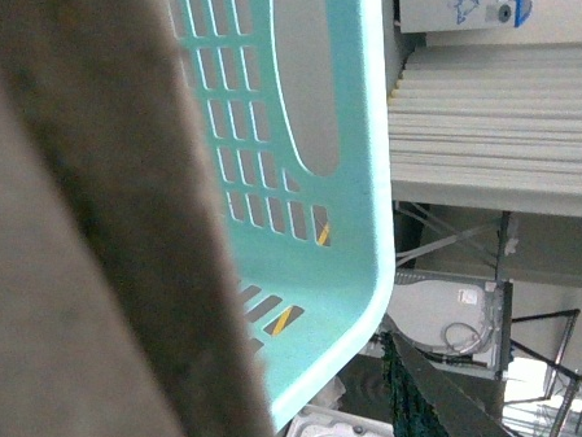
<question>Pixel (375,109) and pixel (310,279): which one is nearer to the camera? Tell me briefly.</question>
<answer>Going with pixel (375,109).</answer>
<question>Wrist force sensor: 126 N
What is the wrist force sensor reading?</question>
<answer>126 N</answer>
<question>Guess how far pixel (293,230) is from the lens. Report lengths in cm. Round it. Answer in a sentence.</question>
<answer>The camera is 29 centimetres from pixel (293,230).</answer>
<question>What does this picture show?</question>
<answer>A light turquoise basket with slotted sides is seen close up beside a blurry brown surface, with white slats, dark metal frames and other items in the background.</answer>
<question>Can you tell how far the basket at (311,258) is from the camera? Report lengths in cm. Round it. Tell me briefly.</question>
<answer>Depth: 29 centimetres.</answer>
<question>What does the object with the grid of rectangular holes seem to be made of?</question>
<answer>Plastic</answer>
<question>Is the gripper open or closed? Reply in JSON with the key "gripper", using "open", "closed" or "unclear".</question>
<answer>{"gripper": "unclear"}</answer>
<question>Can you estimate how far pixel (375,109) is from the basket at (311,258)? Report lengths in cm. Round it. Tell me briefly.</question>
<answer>approx 9 centimetres</answer>
